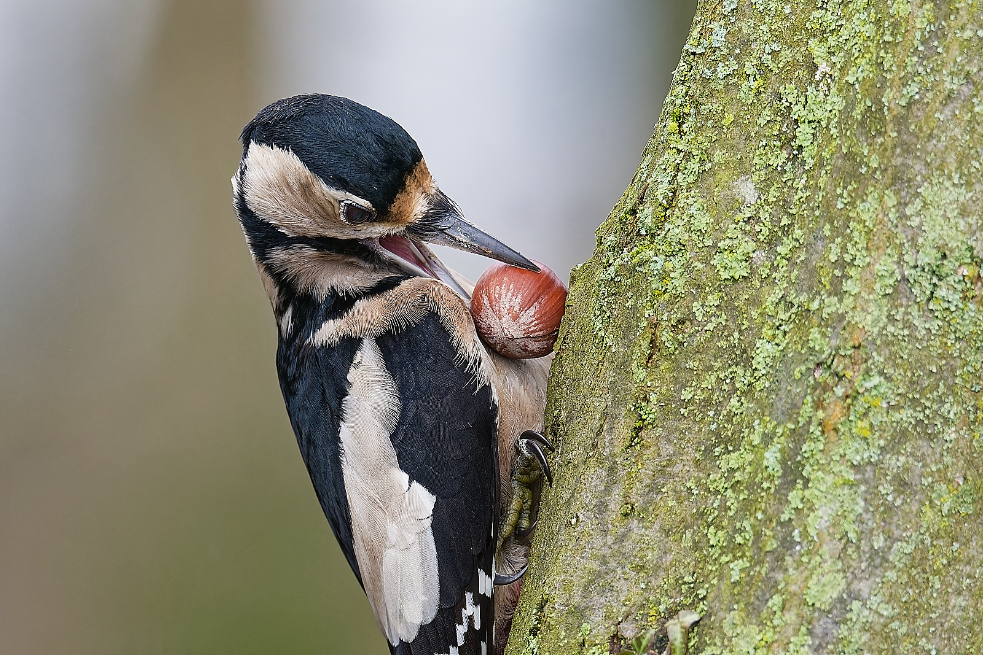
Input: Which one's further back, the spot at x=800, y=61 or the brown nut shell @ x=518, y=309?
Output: Measured from the camera, the farther of the spot at x=800, y=61 and the brown nut shell @ x=518, y=309 is the brown nut shell @ x=518, y=309.
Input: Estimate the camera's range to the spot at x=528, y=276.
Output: The distance from the camera to the spot at x=528, y=276 is 24.2 cm.
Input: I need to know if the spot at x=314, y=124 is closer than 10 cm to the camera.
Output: nope
